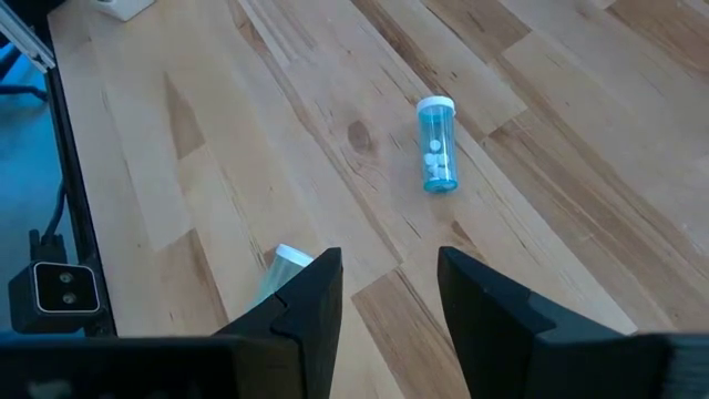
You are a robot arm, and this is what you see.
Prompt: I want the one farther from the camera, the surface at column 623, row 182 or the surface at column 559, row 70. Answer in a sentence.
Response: Of the two, the surface at column 623, row 182 and the surface at column 559, row 70, the farther is the surface at column 559, row 70.

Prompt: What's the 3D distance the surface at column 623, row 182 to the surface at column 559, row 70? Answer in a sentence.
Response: As the crow flies, the surface at column 623, row 182 to the surface at column 559, row 70 is 90mm.

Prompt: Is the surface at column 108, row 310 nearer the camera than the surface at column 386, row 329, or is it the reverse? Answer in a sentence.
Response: Comparing how far the surface at column 108, row 310 and the surface at column 386, row 329 are from the camera, the nearer is the surface at column 386, row 329.

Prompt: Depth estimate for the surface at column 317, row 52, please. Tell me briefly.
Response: The depth of the surface at column 317, row 52 is 320mm.

